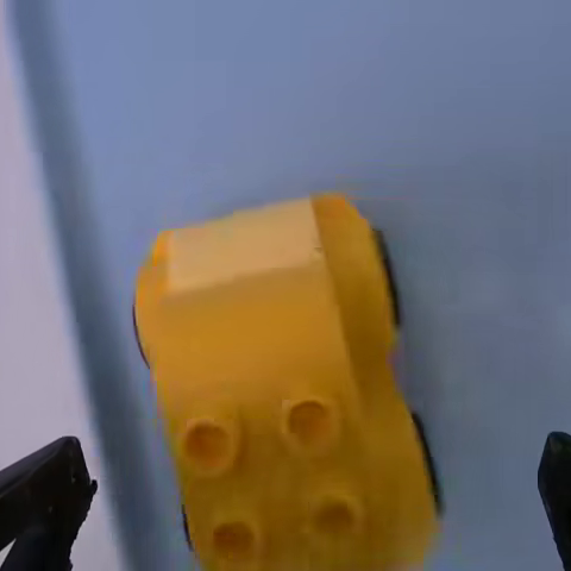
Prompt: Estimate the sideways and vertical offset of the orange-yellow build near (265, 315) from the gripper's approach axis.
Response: 0.9 cm left, 3.0 cm up.

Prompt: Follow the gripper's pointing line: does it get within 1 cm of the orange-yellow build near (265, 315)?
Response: Nope.

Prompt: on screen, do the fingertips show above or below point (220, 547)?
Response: Above.

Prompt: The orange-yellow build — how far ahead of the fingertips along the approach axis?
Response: Around 0.6 cm.

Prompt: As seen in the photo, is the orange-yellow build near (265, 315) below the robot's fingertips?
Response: Nope.

